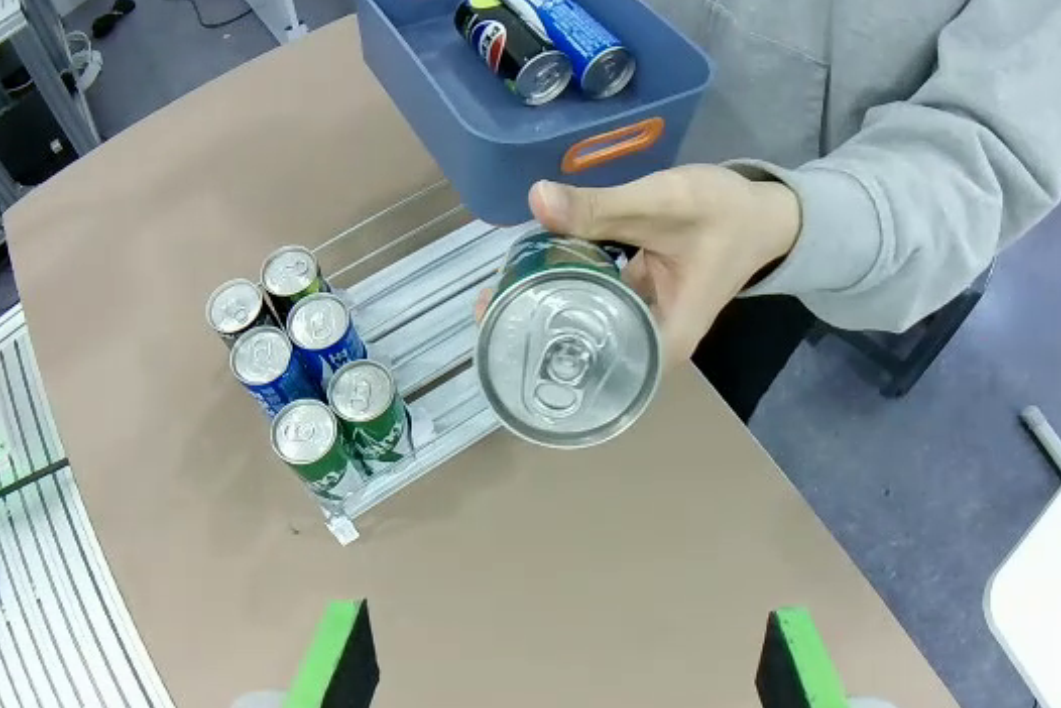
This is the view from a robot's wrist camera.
Q: Estimate the distance between the camera and the black can at (531,67). Use centimetres. Tell me briefly.
A: The black can at (531,67) sits 51.2 cm from the camera.
Q: the blue bin vs the green can at (366,400), which is further away
Use a full sentence.
A: Of the two, the blue bin and the green can at (366,400), the farther is the green can.
Q: Hey, how wide's the green can at (366,400)? Use centimetres. Tell me briefly.
A: The green can at (366,400) has a width of 4.7 cm.
